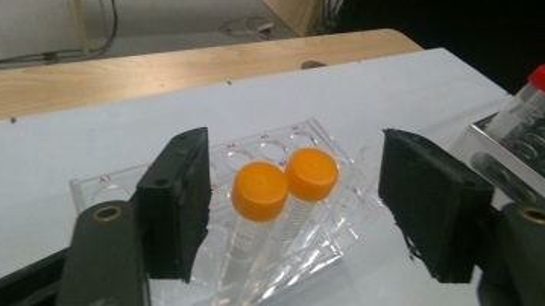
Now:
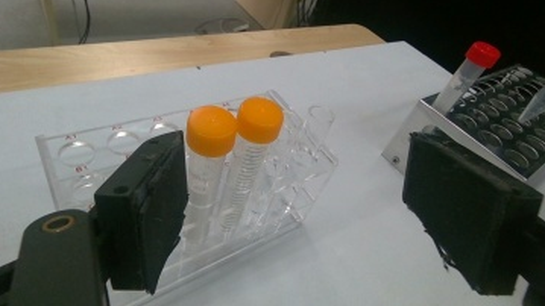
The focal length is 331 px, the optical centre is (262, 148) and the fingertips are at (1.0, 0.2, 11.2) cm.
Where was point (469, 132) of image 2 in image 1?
[529, 163]
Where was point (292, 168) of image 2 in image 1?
[337, 212]
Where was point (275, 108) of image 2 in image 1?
[329, 162]
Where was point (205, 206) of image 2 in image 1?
[247, 260]
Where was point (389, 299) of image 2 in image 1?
out of view
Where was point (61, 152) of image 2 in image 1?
[95, 196]
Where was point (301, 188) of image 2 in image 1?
[345, 229]
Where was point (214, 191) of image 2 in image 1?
[258, 246]
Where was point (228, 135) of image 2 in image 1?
[279, 199]
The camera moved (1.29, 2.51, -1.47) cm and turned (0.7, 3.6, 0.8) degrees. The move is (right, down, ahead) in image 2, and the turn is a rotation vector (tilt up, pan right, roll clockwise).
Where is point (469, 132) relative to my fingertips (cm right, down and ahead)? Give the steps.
In image 1: (529, 163)
Lens distortion: small
Corrected for the turn = (529, 163) rotated by (-0.7, -3.6, -0.8) degrees = (497, 163)
Parallax in y = 163 - 132 = 31 px
Pixels from centre = 163 - 148 = 15 px
Depth = (focal length * move down - pixels from centre * move ahead) / parallax = (331 * 2.51 - 15 * (-1.47)) / 31 = (830.81 - (-22.05)) / 31 = 852.86 / 31 = 27.5 cm
Right of the camera: about 17.4 cm
Down from the camera: about -1.3 cm
Offset = (right, down, depth) - fingertips = (17.4, -1.3, 27.5) - (1.0, 0.2, 11.2) = (16.4, -1.5, 16.3) cm
Between the fingers? no
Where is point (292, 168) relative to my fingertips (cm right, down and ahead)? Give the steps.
In image 1: (337, 212)
Lens distortion: small
Corrected for the turn = (337, 212) rotated by (-0.7, -3.6, -0.8) degrees = (316, 214)
Parallax in y = 214 - 168 = 46 px
Pixels from centre = 214 - 148 = 66 px
Depth = (focal length * move down - pixels from centre * move ahead) / parallax = (331 * 2.51 - 66 * (-1.47)) / 46 = (830.81 - (-97.02)) / 46 = 927.83 / 46 = 20.2 cm
Right of the camera = (x - centre x) * depth / focal length = (292 - 262) * 20.2 / 331 = 1.8 cm
Down from the camera = (y - centre y) * depth / focal length = (168 - 148) * 20.2 / 331 = 1.2 cm
Offset = (right, down, depth) - fingertips = (1.8, 1.2, 20.2) - (1.0, 0.2, 11.2) = (0.8, 1.0, 9.0) cm
Between the fingers? no
